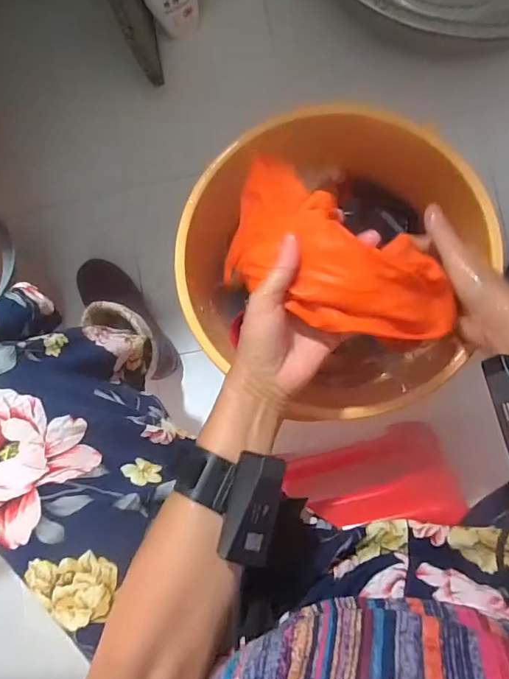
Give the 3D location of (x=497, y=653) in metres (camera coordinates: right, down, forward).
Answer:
(0.139, 0.179, 0.272)

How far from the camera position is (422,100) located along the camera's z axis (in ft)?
2.958

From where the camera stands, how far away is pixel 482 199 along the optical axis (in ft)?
1.457

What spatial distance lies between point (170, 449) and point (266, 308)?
0.156 metres

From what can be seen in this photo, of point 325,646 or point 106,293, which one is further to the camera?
point 106,293

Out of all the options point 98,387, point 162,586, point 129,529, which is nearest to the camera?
point 162,586

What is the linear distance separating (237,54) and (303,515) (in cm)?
74.2

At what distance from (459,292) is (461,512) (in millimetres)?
234

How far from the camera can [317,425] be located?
31.10 inches

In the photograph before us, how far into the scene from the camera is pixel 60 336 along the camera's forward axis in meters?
0.428

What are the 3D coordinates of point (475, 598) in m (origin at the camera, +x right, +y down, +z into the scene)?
(0.168, 0.196, 0.361)

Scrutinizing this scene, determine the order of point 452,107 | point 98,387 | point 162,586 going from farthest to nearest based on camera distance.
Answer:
point 452,107, point 98,387, point 162,586

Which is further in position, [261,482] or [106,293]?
[106,293]

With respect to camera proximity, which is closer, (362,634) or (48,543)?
(362,634)

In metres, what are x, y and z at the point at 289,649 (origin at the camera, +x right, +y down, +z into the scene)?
(0.020, 0.176, 0.269)

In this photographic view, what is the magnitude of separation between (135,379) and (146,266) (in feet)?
1.008

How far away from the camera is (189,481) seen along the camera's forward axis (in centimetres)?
33.8

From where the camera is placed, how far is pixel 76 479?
335 millimetres

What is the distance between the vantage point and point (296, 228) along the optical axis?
0.354 meters

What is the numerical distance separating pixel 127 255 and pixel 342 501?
1.736ft

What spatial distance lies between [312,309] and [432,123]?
2.507 feet

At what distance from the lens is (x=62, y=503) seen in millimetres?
326

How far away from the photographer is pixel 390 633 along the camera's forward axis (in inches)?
11.64
